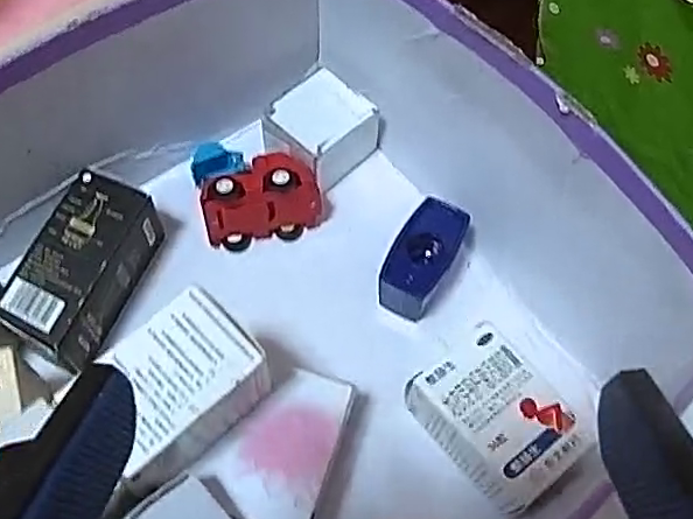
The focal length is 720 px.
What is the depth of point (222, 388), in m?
0.23
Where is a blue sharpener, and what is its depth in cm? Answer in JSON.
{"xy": [422, 257], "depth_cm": 31.6}
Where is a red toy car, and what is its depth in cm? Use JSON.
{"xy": [259, 198], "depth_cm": 32.0}
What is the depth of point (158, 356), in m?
0.23
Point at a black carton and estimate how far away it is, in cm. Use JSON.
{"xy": [78, 268], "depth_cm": 28.3}
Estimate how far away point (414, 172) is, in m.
0.35
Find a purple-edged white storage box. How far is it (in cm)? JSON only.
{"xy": [638, 198], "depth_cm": 24.0}
